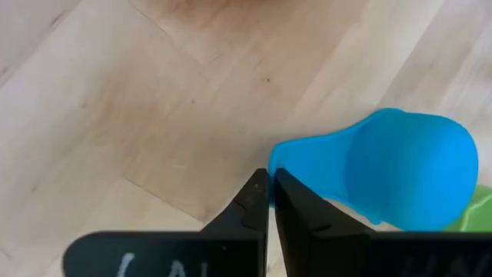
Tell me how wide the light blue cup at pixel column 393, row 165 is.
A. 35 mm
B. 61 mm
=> B.
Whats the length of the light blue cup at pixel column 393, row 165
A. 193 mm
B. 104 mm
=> B.
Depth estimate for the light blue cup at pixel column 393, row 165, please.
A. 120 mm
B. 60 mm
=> A.
